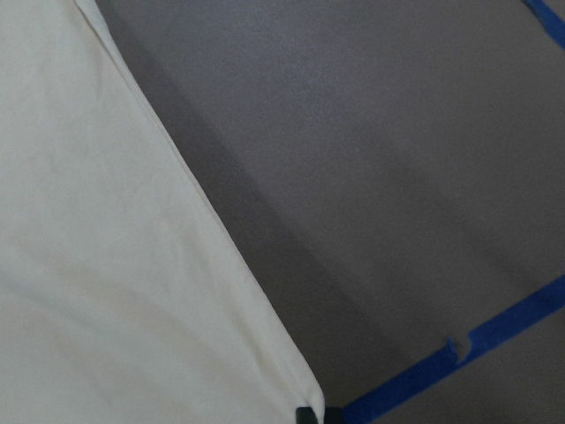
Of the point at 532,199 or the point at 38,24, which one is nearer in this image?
the point at 532,199

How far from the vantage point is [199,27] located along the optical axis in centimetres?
23.9

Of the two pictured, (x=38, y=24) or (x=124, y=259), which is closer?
(x=124, y=259)

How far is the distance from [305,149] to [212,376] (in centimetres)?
11.7

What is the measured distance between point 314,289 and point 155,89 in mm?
145

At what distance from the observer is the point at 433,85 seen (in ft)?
0.669

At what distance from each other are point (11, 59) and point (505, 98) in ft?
0.959

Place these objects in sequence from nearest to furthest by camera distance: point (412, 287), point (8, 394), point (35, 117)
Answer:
point (412, 287), point (8, 394), point (35, 117)

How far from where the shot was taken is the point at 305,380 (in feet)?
0.554

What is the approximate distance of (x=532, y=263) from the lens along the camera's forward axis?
0.175m

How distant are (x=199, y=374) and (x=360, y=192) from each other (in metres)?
0.113

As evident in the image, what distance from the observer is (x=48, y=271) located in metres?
0.216

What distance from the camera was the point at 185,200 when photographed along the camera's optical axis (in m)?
0.212

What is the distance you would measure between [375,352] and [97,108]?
0.201 metres

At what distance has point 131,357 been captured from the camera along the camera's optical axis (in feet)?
0.639

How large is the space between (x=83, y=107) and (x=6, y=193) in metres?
0.066

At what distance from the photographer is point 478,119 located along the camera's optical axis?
19.5cm

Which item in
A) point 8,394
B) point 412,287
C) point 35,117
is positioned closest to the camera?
point 412,287

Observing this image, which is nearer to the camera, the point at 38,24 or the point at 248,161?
the point at 248,161

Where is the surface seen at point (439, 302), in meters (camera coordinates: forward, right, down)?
(0.178, 0.068, 0.040)

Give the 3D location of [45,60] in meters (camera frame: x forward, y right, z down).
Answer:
(0.255, -0.149, -0.094)

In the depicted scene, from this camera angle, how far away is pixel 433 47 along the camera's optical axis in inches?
8.24

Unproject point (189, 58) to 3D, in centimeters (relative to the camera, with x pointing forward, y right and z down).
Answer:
(23.5, -5.4, -8.8)
